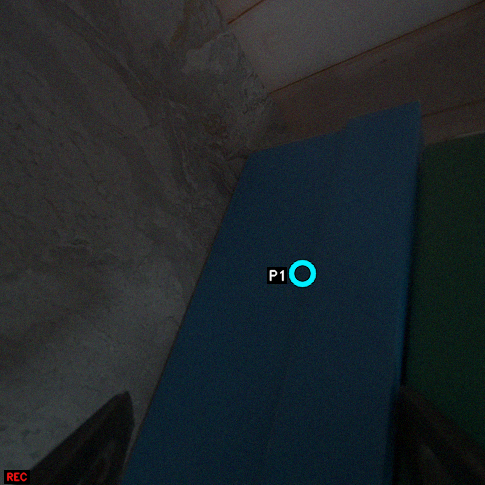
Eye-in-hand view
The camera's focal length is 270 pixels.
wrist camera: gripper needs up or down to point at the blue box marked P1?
up
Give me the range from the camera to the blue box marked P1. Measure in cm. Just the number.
13.5
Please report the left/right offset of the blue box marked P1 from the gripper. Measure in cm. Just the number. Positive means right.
1.9
